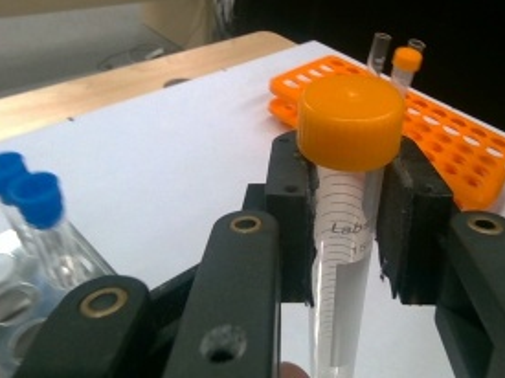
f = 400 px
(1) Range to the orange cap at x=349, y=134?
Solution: 0.085 m or so.
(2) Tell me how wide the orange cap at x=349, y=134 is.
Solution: I'd estimate 0.023 m.
